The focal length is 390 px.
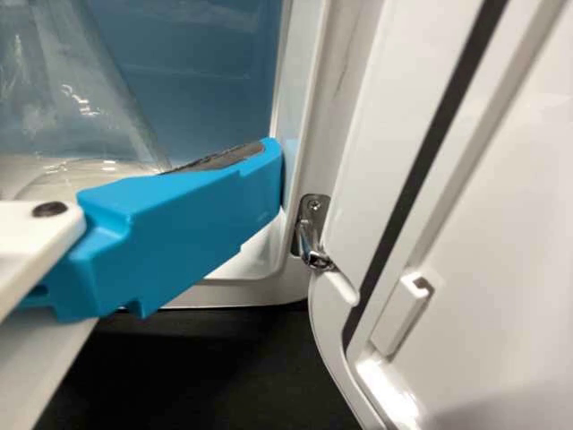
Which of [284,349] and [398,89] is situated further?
[284,349]

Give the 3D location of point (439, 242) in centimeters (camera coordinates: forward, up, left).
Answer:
(10.5, -0.7, -4.2)

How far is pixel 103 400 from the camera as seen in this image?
0.16m

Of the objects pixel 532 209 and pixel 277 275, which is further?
pixel 277 275

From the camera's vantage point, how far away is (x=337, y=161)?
0.14 m

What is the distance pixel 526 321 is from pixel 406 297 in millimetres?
31

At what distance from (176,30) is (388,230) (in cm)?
26.0

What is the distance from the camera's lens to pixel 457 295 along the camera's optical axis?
0.10 metres

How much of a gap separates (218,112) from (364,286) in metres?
0.20

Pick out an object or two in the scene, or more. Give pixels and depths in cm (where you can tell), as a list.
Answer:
- flask [72,99]
- metal hinge [312,236]: 15.4 cm

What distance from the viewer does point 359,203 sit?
12.5cm

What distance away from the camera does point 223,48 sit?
1.015ft

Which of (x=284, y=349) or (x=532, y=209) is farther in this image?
(x=284, y=349)

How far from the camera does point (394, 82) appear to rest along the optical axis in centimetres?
10.1

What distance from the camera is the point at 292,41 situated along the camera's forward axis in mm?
159

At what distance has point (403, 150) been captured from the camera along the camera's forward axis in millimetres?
102

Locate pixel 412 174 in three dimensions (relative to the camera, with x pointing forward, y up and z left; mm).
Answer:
(101, 11, -34)

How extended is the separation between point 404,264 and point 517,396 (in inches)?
1.59
